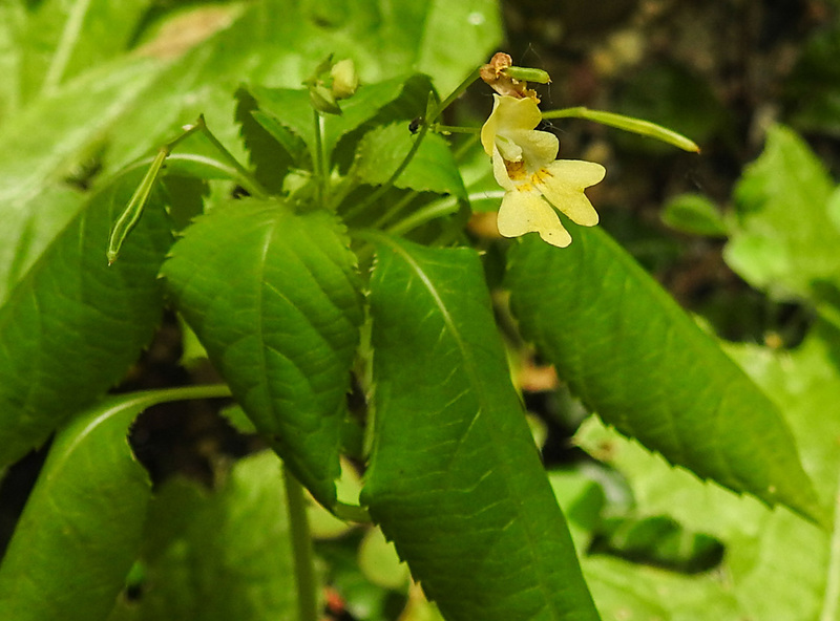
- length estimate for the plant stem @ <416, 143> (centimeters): 2
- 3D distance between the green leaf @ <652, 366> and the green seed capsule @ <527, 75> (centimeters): 4
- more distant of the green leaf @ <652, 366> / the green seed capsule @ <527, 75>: green leaf
